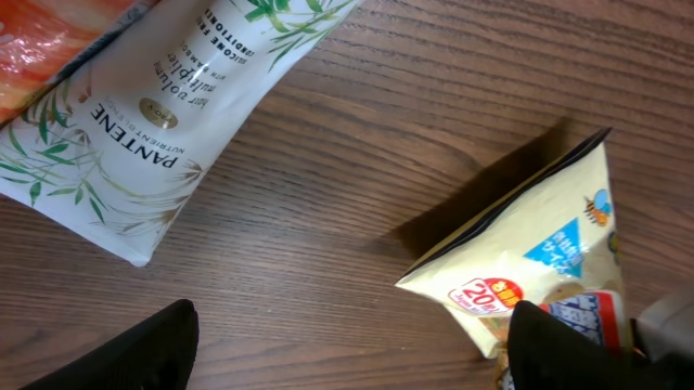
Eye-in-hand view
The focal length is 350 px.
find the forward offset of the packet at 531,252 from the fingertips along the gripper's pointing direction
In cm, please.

8.2 cm

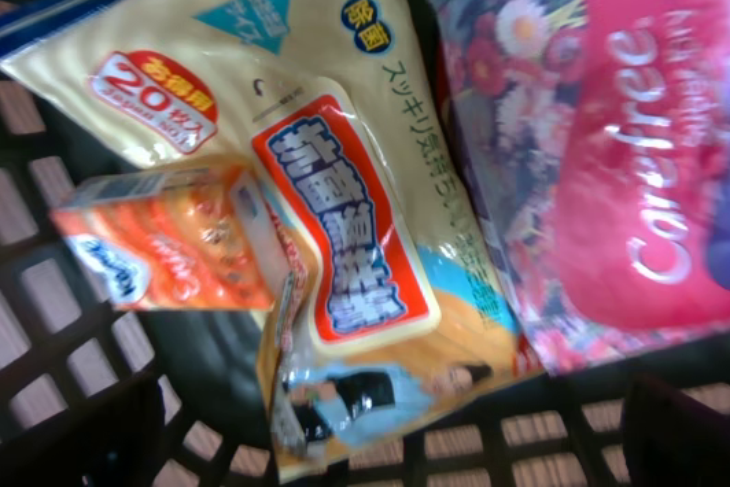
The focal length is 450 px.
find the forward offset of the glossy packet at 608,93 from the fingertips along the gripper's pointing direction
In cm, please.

5.5 cm

